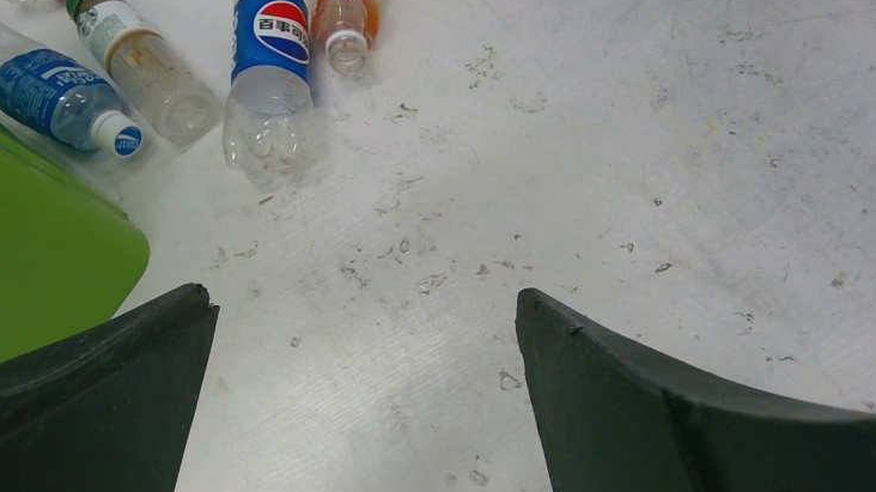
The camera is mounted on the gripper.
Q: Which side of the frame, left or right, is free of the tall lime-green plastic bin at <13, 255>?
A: Right.
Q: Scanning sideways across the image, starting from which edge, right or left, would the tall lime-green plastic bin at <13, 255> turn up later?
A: Right.
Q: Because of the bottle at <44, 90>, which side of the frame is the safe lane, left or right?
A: Right.
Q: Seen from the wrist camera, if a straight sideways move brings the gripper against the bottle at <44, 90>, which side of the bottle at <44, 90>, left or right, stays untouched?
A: Left.
